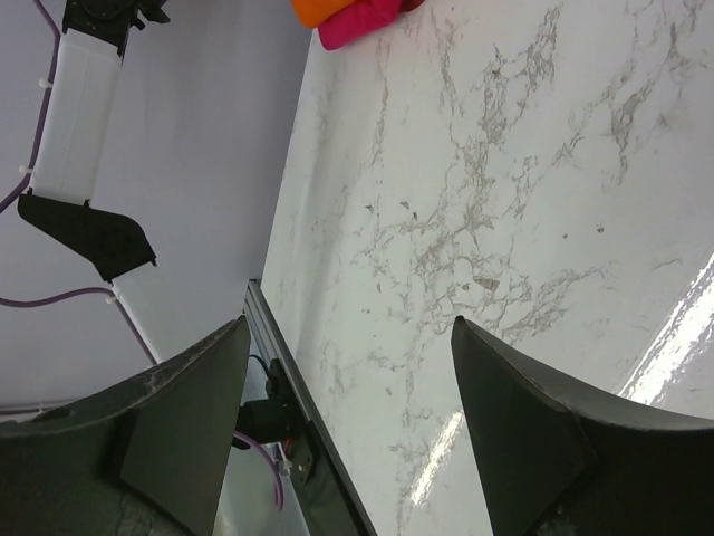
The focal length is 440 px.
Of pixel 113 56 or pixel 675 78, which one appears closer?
pixel 675 78

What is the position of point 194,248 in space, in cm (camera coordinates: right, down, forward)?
(-28.7, -3.7, 78.1)

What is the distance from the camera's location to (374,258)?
1.523 ft

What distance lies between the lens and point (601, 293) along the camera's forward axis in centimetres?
24.7

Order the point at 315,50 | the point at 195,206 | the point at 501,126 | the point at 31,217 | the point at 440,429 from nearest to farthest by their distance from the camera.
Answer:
the point at 501,126
the point at 440,429
the point at 31,217
the point at 315,50
the point at 195,206

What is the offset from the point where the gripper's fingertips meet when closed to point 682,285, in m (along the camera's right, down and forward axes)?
(0.163, -0.013, 0.063)

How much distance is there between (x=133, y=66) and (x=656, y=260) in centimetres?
65.6

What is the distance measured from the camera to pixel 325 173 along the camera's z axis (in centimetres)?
57.5

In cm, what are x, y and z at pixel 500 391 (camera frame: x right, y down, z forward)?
(3.4, 2.8, 10.1)

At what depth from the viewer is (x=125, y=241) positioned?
47.8cm

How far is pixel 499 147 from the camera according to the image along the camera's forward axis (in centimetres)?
31.7

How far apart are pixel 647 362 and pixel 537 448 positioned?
186mm

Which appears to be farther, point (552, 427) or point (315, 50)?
point (315, 50)

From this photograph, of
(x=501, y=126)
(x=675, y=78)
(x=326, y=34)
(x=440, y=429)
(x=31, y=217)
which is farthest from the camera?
(x=326, y=34)

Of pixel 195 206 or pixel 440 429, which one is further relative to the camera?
pixel 195 206

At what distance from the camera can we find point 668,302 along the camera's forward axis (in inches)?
8.53

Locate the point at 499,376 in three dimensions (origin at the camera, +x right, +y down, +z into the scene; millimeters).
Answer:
(34, 25, 102)

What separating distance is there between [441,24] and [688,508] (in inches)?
16.05

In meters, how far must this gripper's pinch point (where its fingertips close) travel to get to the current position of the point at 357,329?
0.344

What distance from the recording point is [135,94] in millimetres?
616

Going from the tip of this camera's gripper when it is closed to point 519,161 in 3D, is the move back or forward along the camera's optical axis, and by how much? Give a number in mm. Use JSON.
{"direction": "forward", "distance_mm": 151}

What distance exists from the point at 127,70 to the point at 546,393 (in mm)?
690

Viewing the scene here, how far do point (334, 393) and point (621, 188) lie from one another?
1.311 ft

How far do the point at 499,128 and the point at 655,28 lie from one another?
108 millimetres

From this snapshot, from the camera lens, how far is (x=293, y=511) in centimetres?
62.7

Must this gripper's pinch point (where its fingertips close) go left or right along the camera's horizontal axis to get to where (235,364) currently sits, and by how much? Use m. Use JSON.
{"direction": "left", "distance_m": 0.034}

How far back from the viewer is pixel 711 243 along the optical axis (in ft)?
0.663
